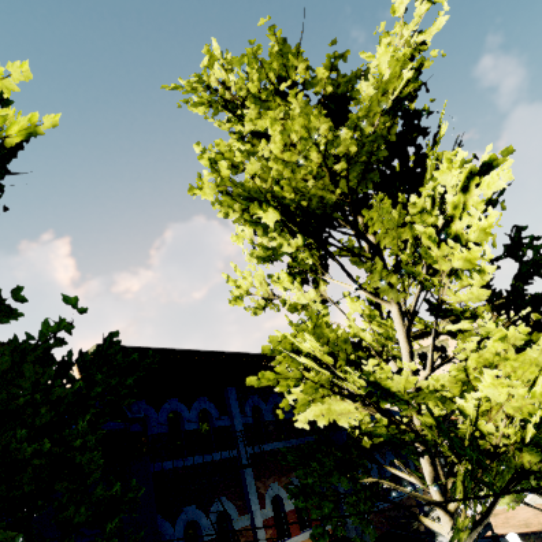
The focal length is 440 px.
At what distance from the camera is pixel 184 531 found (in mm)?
9542

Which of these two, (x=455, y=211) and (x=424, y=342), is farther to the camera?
(x=424, y=342)

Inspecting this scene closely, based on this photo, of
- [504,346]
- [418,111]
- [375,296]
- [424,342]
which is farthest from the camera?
[424,342]

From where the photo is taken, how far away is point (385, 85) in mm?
11430

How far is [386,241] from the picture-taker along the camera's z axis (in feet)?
27.7

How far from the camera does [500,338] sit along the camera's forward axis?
295 inches

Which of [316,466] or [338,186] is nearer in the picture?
[316,466]

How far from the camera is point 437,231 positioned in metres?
8.65

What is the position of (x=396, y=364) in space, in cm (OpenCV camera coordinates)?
(338, 255, 1187)

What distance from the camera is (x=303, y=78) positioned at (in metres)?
10.5

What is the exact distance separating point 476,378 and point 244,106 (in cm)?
806

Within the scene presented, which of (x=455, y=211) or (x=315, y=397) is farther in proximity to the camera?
(x=315, y=397)

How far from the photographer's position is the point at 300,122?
10110mm

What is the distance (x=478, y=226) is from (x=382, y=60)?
6.30m

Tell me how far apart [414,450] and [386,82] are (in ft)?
28.6

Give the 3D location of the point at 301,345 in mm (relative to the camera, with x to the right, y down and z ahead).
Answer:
(585, 1429, 8298)

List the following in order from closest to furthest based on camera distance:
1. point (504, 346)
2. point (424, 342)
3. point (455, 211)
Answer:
point (504, 346) → point (455, 211) → point (424, 342)

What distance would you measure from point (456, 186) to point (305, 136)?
3.64m

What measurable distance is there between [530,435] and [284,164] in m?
7.27

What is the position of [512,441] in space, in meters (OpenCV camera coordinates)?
(4.11, 2.91, 7.47)

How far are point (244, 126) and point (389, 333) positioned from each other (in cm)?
668

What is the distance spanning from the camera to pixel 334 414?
31.4 feet

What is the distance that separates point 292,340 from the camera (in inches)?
332
